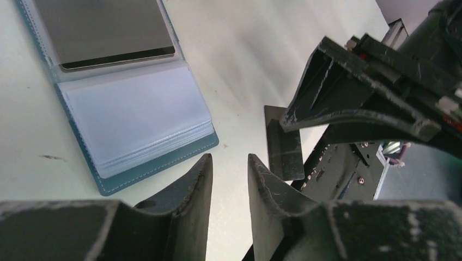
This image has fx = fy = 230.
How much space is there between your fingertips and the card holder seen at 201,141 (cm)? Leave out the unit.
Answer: 6.2
